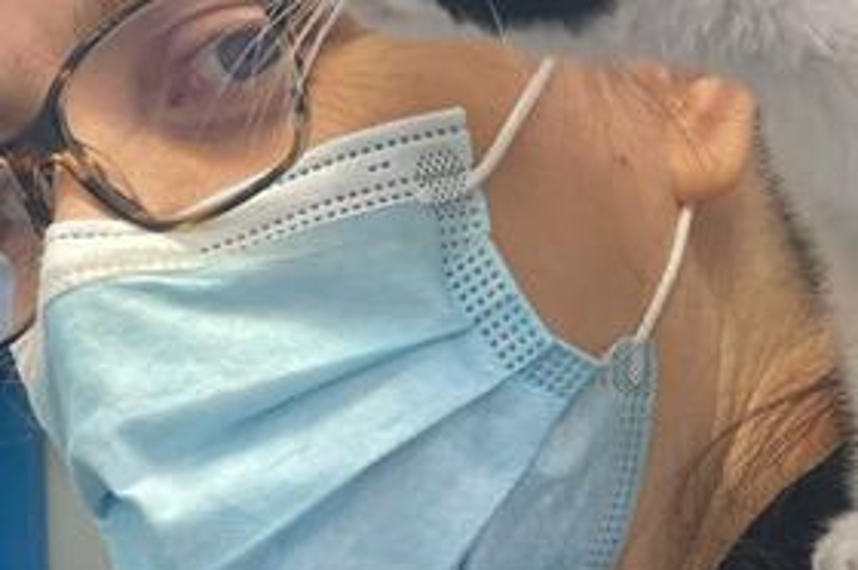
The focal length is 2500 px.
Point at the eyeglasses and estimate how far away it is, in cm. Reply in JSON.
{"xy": [114, 142], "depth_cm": 58.7}
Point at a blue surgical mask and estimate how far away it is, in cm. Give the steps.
Position in the image: (344, 421)
Edges: (44, 277), (614, 547)
Apparent size = √((614 - 44)² + (547 - 277)²) = 631 px
Actual size ≈ 14.8 cm
Distance = focal length · actual size / apparent size = 2500 · 14.8 / 631 = 58.6 cm
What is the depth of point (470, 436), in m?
0.58
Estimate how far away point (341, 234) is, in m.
0.58
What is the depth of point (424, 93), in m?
0.58
